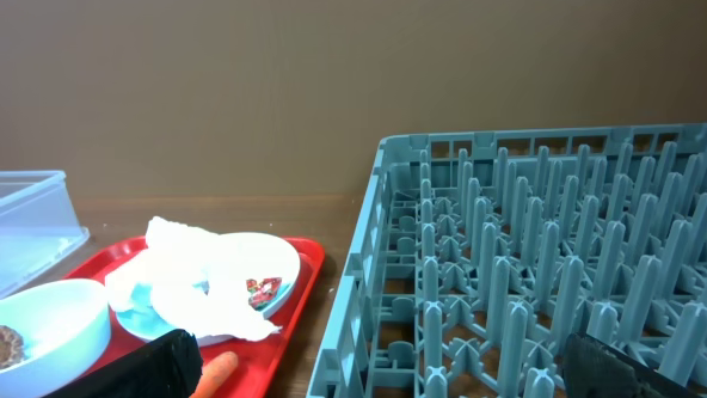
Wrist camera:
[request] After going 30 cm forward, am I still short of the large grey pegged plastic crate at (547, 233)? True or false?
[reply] False.
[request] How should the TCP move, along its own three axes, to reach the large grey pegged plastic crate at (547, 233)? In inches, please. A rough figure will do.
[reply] Go 6 in to the right, 3 in down and 9 in forward.
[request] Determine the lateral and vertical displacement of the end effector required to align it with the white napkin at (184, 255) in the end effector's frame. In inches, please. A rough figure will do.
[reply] Aligning the claw with the white napkin at (184, 255) in the gripper's own frame takes 8 in to the left and 5 in down.
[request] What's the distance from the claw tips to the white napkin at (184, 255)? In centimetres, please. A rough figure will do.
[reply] Looks like 36 cm.
